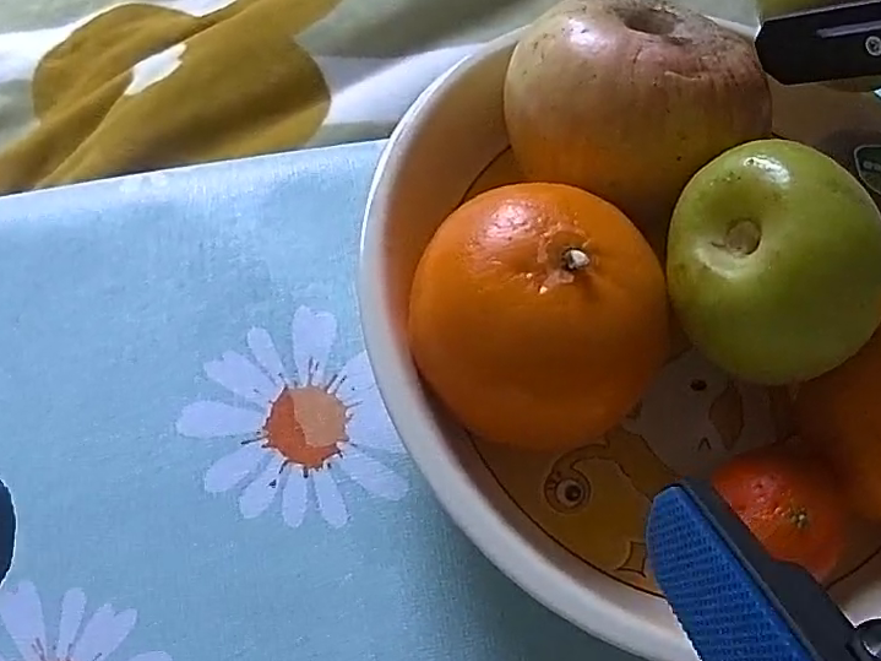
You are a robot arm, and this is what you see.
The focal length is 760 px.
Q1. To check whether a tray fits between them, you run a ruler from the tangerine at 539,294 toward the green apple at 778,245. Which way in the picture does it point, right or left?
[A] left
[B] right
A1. [B]

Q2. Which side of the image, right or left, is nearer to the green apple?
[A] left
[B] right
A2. [B]

